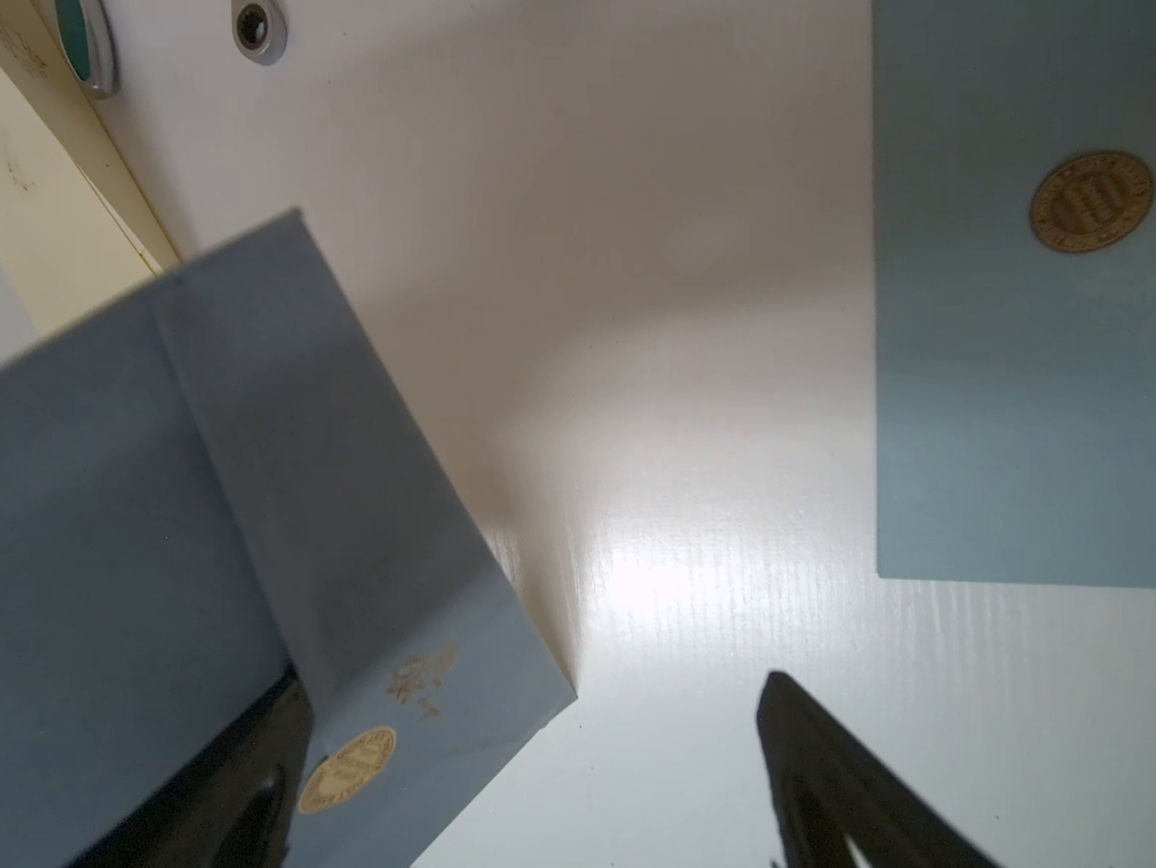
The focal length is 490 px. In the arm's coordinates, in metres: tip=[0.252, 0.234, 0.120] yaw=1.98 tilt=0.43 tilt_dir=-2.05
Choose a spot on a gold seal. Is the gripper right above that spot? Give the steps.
Gold seal: at (1091, 204)
Where the gripper would land: (608, 521)
Error right in the image ≈ 0.145 m
Error up in the image ≈ 0.107 m
Image right, in the arm's axes = (cos(yaw), sin(yaw)) = (cos(1.98), sin(1.98)) = (-0.398, 0.917)
Image up, in the arm's axes = (-sin(yaw), cos(yaw)) = (-0.917, -0.398)
Move = error right × image right + error up × image up = 0.145 × (-0.398, 0.917) + 0.107 × (-0.917, -0.398) = (-0.156, 0.090) m
New position = tip + move = (0.252, 0.234) + (-0.156, 0.090) = (0.096, 0.324) m
Distance to move = √((-0.156)² + 0.090²) = 0.180 m
Lined up (within 0.02 m)? 0.180 ≥ 0.02, so no
